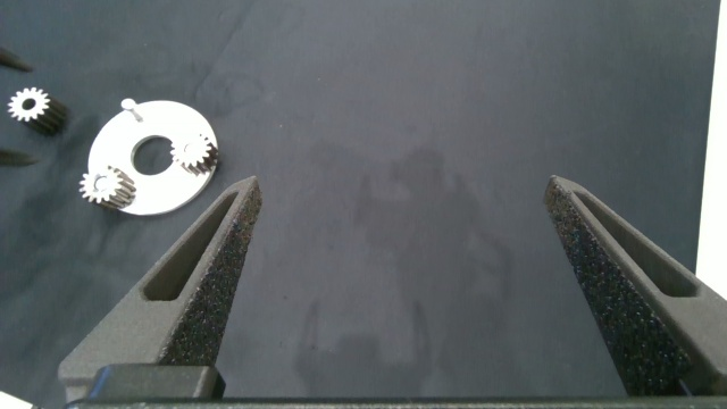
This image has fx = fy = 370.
Can you estimate how wide the planetary gear at x=195, y=152 actually is?
A. 25mm B. 7mm C. 46mm D. 13mm
C
